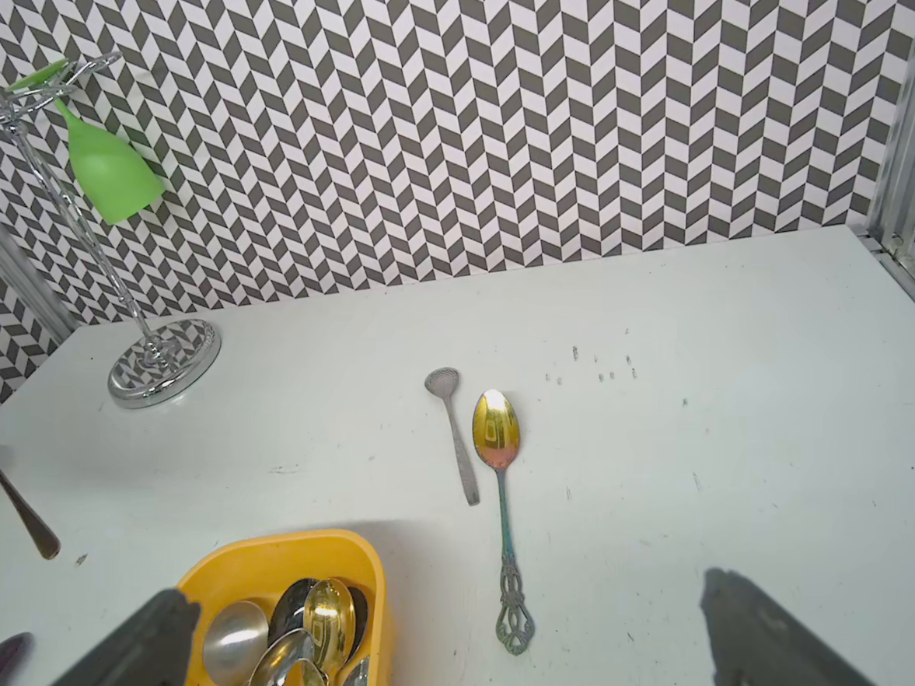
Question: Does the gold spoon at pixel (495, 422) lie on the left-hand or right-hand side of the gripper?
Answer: right

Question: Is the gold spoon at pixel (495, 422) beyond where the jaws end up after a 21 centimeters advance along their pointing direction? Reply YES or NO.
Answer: YES.

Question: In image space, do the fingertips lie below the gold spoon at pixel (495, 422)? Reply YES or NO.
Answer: YES.

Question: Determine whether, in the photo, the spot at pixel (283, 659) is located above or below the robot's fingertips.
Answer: Below.

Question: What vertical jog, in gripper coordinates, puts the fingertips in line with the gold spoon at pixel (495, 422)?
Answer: 20.9 centimeters down.

